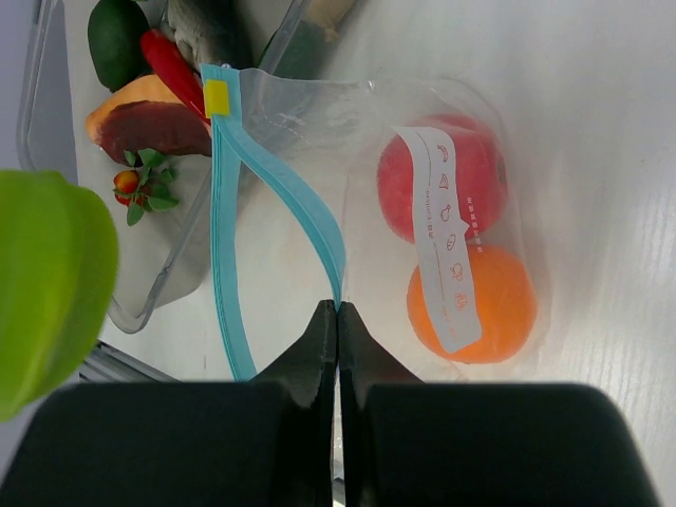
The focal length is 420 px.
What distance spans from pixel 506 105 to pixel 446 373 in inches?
7.80

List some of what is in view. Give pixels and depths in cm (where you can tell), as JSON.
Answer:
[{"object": "zip-top bag", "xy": [317, 116], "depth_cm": 33.9}, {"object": "zipper", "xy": [276, 174]}]

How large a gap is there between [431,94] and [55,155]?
0.51m

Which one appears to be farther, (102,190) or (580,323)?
(102,190)

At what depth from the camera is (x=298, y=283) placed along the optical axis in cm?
39.1

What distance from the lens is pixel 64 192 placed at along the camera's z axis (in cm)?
14.2

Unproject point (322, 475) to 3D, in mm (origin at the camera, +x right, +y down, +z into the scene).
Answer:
(-3, 35, 66)

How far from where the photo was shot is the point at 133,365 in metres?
0.60

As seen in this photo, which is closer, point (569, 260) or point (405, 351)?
point (569, 260)

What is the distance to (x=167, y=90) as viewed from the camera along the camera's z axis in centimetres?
40.6

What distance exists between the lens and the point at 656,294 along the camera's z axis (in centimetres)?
23.8

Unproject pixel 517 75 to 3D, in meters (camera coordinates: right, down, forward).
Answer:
(0.112, -0.116, 0.262)

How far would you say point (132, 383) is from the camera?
0.04 meters

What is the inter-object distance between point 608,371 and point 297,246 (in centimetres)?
25.8

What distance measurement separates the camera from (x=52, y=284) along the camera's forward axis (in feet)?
0.43

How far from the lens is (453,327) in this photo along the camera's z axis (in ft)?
0.76

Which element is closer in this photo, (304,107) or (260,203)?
(304,107)

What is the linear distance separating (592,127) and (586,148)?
12 millimetres
